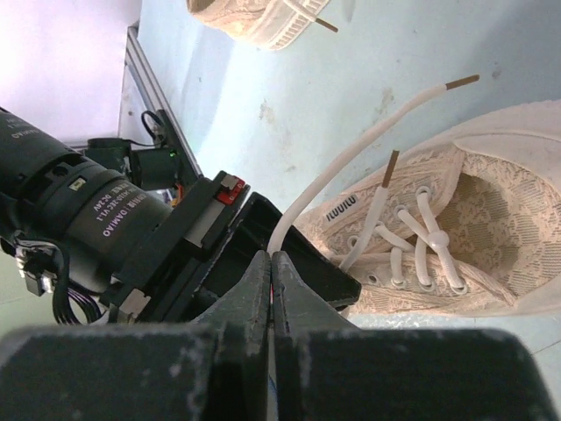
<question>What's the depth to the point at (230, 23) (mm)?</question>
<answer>Approximately 294 mm</answer>
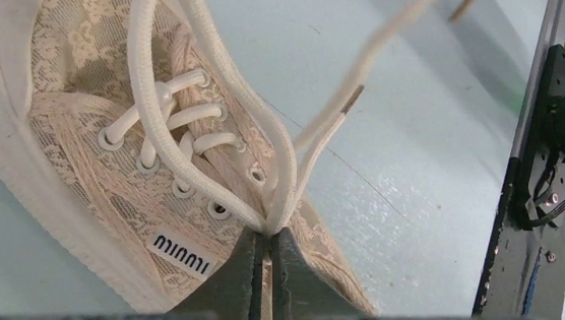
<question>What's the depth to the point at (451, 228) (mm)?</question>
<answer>Approximately 344 mm</answer>
